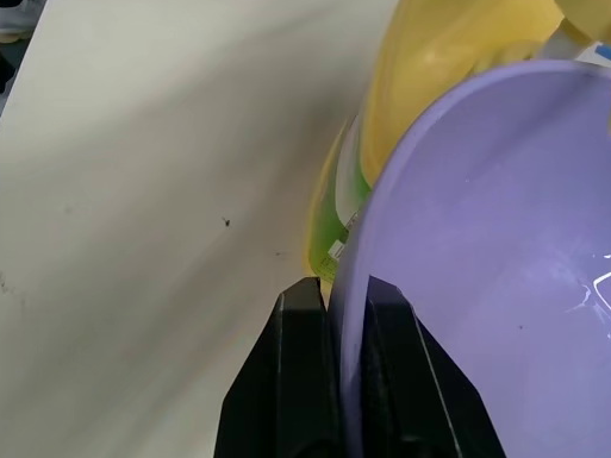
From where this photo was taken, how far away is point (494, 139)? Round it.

0.11 meters

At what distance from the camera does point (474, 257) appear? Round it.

0.13 meters

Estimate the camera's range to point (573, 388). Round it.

0.13 meters

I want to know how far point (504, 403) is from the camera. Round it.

0.13 meters

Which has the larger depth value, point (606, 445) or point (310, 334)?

point (606, 445)

